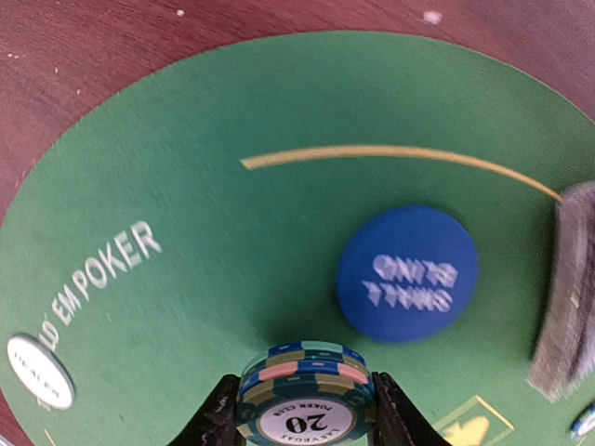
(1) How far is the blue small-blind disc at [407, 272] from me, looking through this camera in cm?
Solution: 9 cm.
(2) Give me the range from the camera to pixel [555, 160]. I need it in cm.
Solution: 9 cm.
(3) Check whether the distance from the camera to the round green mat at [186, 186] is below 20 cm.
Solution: Yes.
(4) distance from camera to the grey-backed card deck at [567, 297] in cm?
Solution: 8 cm.
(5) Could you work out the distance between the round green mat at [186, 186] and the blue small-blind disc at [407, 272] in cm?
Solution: 7 cm.
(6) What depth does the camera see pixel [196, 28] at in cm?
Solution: 8 cm.
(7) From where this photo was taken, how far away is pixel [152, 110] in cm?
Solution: 9 cm.
